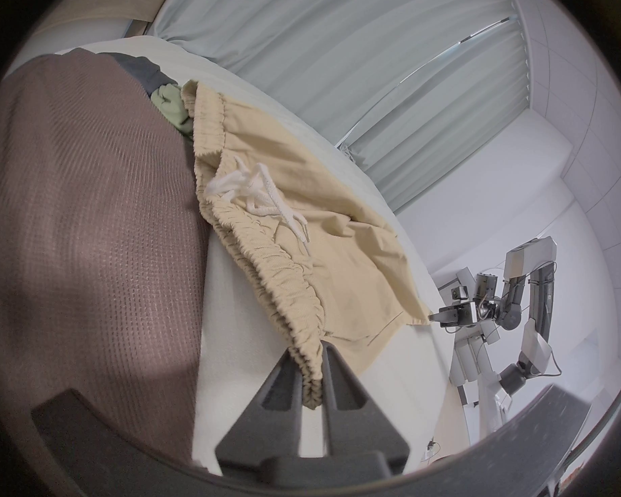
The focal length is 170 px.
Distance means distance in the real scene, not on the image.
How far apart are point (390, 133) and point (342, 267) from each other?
1.512 m

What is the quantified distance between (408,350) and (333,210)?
272 mm

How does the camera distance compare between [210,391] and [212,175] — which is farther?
[212,175]

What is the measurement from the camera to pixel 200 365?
0.260 ft

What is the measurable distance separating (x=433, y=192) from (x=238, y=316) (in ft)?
8.029

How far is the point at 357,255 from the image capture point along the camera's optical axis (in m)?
0.263

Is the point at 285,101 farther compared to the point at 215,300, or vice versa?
the point at 285,101

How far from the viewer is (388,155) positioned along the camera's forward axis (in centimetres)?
142.5

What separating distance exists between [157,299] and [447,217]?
2.413 meters

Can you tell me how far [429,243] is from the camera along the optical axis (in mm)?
1873

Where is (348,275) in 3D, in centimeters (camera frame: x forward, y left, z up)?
(21.5, -4.7, -3.3)

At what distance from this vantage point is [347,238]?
0.263m

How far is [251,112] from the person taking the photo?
0.135 metres

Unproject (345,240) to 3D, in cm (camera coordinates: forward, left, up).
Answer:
(25.7, -5.1, 1.2)

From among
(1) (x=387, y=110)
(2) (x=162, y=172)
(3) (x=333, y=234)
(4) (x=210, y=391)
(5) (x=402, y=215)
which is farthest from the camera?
(5) (x=402, y=215)

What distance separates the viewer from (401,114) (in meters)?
1.056

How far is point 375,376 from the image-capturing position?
16.8 centimetres

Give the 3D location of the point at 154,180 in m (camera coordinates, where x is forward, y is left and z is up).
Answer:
(0.087, 0.103, 0.046)

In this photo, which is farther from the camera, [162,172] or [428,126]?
[428,126]

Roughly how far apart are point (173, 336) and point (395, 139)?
173.7 cm

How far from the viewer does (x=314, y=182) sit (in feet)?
0.587

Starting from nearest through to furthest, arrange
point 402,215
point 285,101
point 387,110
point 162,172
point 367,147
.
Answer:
point 162,172, point 285,101, point 387,110, point 367,147, point 402,215

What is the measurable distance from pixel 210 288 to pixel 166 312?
43mm
